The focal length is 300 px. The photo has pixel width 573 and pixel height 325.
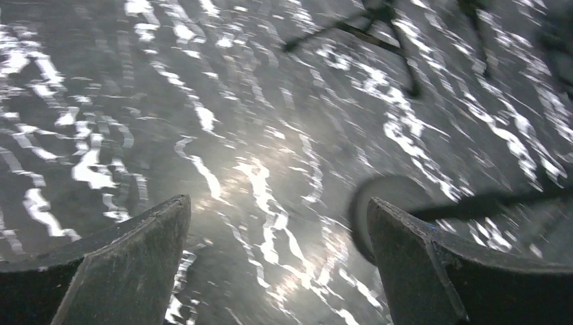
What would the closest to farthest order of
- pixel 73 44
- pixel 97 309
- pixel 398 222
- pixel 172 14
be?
pixel 97 309
pixel 398 222
pixel 73 44
pixel 172 14

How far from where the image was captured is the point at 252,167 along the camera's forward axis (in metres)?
0.33

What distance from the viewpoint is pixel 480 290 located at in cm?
6.5

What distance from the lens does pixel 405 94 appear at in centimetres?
40.3

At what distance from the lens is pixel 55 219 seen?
270 millimetres

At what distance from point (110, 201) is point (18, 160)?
0.09m

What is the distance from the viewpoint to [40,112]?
29.0 cm

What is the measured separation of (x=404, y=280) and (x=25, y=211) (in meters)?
0.33

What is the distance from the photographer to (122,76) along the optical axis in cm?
31.9

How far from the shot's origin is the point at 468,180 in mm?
392

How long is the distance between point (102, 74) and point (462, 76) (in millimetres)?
474

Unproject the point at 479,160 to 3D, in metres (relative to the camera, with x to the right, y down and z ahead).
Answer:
(0.264, -0.003, 0.405)

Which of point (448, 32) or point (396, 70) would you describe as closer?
point (396, 70)

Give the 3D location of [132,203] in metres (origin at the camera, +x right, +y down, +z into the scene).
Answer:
(-0.152, 0.040, 0.289)

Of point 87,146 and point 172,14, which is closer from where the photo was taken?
point 87,146

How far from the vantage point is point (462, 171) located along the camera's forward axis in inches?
15.51

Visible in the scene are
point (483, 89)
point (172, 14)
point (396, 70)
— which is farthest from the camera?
point (483, 89)

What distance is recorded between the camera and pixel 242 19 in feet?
1.22

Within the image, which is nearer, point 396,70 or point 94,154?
point 94,154

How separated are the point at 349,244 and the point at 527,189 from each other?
0.28 m

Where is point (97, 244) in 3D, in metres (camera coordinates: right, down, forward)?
(-0.054, 0.023, 0.083)

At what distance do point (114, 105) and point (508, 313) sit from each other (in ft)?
1.15

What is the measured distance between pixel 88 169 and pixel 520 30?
2.156 ft
